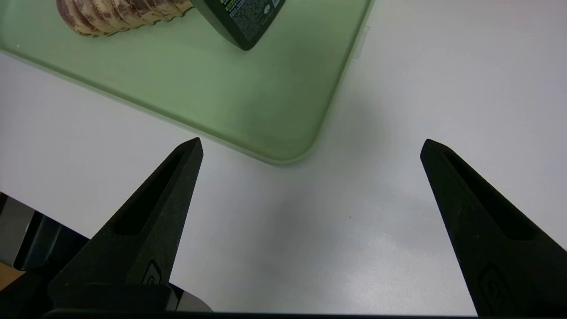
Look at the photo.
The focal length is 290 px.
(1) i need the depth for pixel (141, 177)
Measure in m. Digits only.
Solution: 0.28
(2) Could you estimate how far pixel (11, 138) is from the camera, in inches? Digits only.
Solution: 12
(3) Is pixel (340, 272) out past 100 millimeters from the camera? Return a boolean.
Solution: True
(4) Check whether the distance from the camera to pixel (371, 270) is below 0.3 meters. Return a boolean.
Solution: True
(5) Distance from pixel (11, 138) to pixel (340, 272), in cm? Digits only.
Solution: 37
